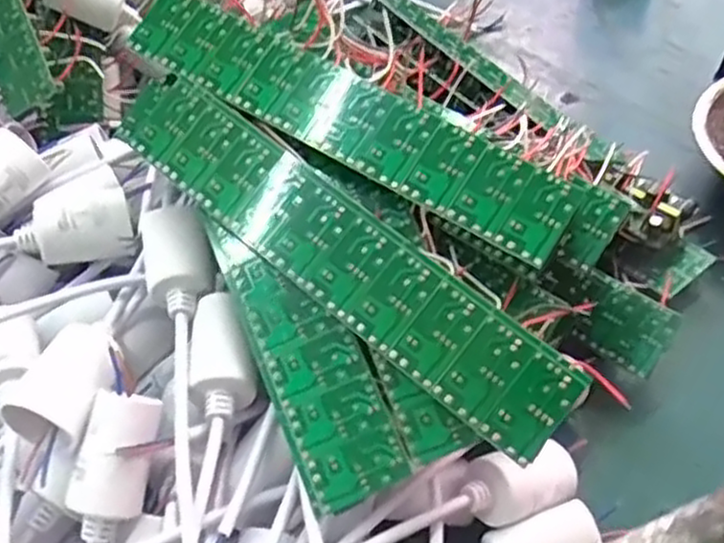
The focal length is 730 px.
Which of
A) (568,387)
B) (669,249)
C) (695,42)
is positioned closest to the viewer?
(568,387)

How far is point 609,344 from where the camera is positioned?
0.347 m

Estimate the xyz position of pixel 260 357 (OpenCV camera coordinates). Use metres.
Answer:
(-0.040, 0.034, 0.285)

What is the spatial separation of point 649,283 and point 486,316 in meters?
0.161

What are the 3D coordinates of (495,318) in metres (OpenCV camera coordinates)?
(0.048, 0.017, 0.261)

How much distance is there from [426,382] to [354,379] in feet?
0.100

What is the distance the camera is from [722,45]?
0.514 m

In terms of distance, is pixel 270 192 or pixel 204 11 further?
pixel 204 11

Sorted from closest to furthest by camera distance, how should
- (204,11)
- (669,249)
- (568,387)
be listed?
(568,387) → (204,11) → (669,249)

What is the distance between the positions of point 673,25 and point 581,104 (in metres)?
0.116

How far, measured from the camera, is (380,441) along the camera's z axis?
0.268 meters

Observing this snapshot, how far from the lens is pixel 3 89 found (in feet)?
1.326

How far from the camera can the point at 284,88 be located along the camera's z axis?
30.4 centimetres

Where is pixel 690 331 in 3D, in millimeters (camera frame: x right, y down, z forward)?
(173, 32, 386)

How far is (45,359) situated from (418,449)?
0.474 feet

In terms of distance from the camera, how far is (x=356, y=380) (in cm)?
27.7

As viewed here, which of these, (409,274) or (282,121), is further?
(282,121)

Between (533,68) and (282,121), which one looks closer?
(282,121)

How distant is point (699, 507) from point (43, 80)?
1.218ft

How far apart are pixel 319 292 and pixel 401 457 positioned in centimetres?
6.8

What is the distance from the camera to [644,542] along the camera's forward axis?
0.625 ft

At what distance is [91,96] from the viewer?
46.8 centimetres

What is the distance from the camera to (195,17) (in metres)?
0.321
